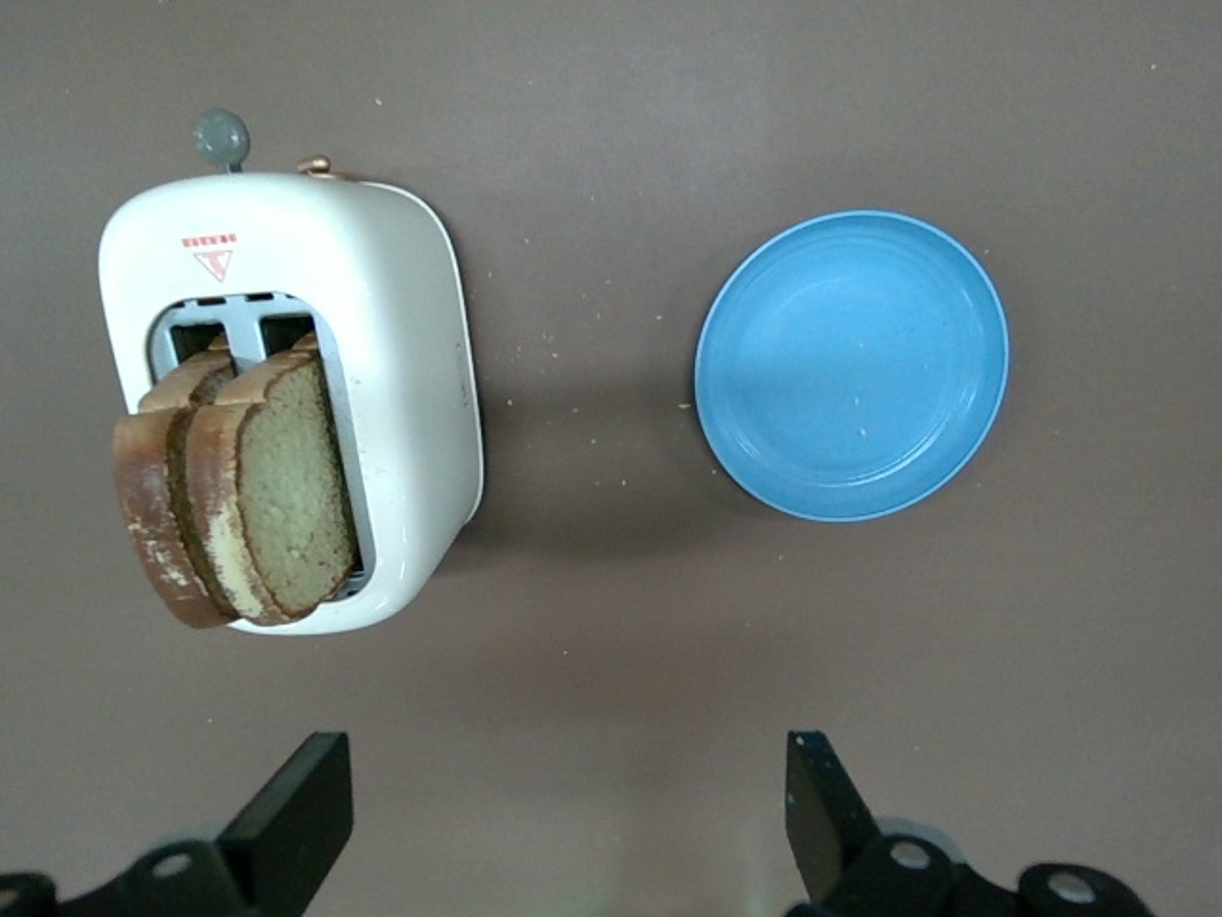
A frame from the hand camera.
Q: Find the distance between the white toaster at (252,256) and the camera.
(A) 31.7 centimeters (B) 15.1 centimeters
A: A
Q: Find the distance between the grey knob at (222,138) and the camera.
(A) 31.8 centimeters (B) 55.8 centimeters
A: A
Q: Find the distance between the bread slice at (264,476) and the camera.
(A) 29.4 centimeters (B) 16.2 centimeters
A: A
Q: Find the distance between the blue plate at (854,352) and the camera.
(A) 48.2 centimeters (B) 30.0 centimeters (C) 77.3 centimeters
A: A
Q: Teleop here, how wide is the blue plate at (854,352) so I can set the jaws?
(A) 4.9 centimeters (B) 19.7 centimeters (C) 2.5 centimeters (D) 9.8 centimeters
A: B
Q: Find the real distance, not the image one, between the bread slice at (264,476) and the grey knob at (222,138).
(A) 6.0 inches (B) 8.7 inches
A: A
